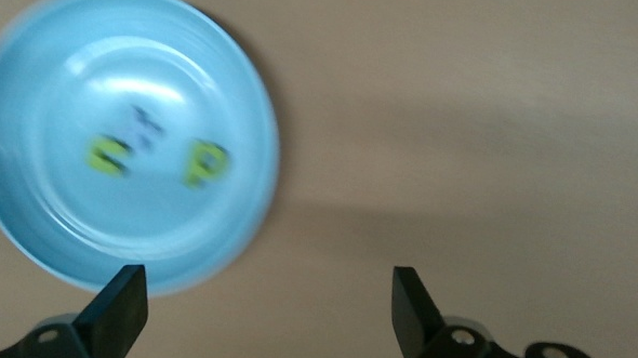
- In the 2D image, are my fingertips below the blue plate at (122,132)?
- yes
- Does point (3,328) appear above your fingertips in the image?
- no
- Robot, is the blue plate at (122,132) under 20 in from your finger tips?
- yes
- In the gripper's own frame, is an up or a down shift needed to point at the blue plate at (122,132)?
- up
